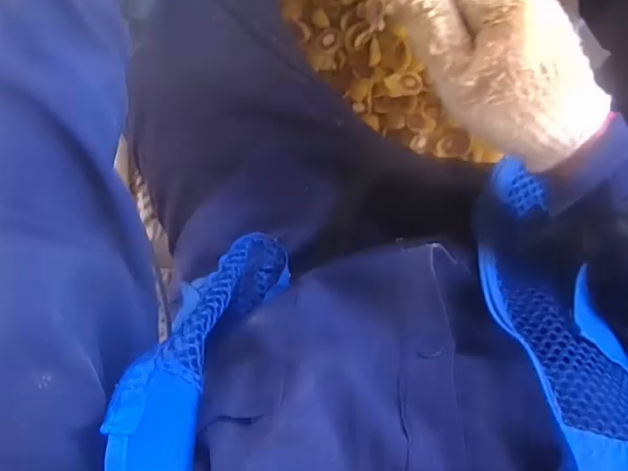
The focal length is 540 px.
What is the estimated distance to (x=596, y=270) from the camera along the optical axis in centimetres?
31.2

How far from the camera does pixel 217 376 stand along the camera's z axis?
269 millimetres

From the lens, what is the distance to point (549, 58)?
0.815 feet

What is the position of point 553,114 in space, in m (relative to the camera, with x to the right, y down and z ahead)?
(0.126, -0.058, 0.256)

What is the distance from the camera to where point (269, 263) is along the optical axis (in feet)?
1.289

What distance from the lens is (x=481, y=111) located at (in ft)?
0.876

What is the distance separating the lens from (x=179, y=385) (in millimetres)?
252

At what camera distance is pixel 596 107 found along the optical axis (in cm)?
26.5

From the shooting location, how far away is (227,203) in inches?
16.04

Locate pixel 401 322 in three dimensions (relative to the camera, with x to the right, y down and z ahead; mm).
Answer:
(48, 48, 294)

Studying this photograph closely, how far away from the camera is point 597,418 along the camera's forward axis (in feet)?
0.714
